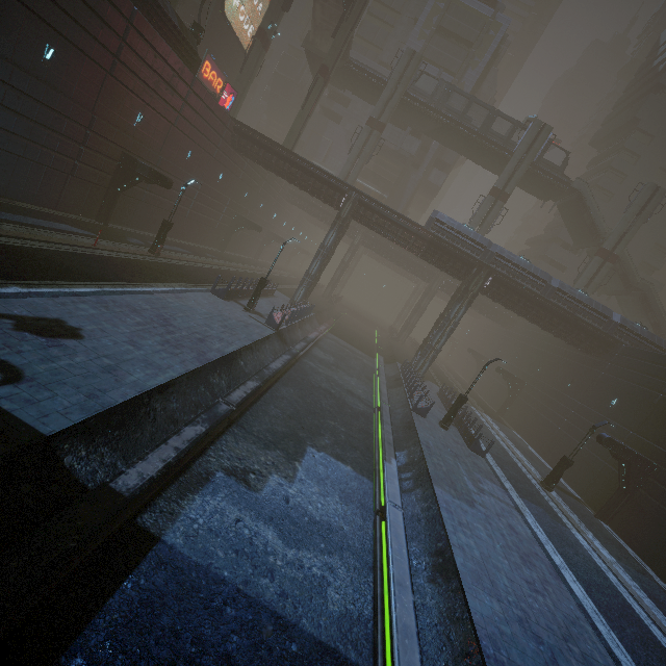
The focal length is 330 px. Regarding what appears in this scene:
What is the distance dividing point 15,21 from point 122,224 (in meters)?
12.4

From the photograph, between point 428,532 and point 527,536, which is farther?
point 527,536

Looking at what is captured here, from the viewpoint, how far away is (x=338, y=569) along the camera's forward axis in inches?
339

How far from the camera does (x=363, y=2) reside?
33344mm

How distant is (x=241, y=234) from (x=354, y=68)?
24.3 meters

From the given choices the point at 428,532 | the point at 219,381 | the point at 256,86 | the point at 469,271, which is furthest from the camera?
the point at 256,86

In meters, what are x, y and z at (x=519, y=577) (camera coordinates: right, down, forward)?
(5.98, 7.81, 10.66)

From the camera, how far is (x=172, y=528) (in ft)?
23.8

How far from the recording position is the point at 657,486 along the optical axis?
1995cm

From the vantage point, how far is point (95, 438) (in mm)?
7527

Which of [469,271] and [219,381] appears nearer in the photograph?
[219,381]

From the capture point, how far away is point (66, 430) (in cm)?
684

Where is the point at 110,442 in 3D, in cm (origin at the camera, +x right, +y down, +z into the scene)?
(-526, 260, 789)

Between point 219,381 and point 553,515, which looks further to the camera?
point 553,515

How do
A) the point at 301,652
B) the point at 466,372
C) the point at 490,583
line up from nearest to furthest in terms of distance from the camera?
1. the point at 301,652
2. the point at 490,583
3. the point at 466,372

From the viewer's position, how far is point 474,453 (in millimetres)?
20219

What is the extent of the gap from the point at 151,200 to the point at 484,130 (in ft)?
122

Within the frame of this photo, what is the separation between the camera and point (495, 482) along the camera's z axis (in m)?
17.6

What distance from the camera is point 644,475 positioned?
20594mm

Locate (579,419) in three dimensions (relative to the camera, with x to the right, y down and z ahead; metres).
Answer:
(20.87, 7.37, 28.23)

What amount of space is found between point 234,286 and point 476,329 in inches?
1995

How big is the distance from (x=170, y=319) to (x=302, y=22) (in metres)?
75.1

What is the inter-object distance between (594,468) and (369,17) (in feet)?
226
